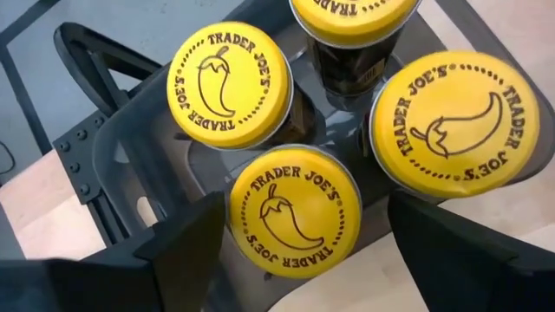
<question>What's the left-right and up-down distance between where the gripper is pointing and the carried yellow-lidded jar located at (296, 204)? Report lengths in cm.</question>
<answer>0 to the left, 1 up</answer>
